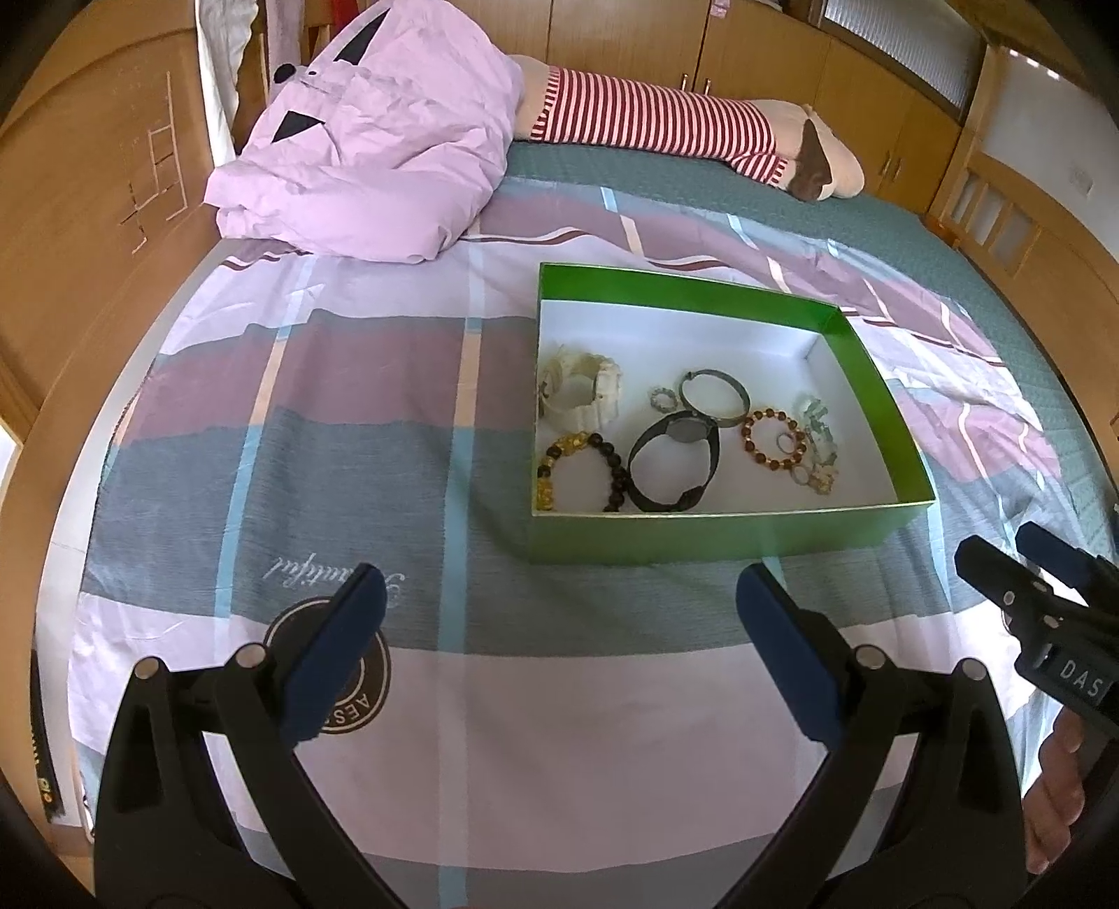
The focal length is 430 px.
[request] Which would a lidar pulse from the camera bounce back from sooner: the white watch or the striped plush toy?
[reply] The white watch.
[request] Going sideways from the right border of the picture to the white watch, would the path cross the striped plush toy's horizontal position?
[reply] Yes.
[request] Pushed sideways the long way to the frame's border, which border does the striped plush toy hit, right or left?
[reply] Left.
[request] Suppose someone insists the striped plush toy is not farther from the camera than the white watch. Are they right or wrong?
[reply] Wrong.
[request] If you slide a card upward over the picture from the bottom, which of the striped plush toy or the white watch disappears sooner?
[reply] The white watch.
